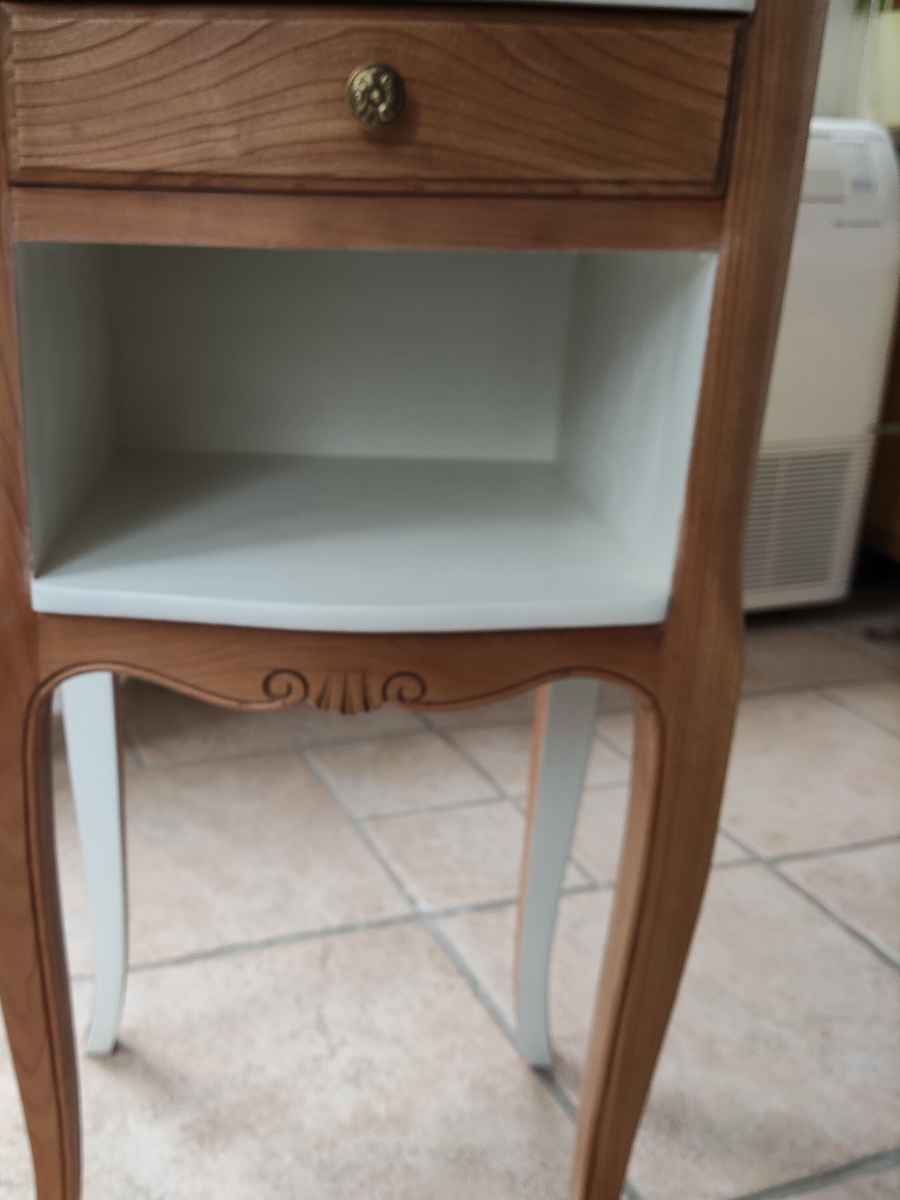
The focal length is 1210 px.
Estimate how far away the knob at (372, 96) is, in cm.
42.4
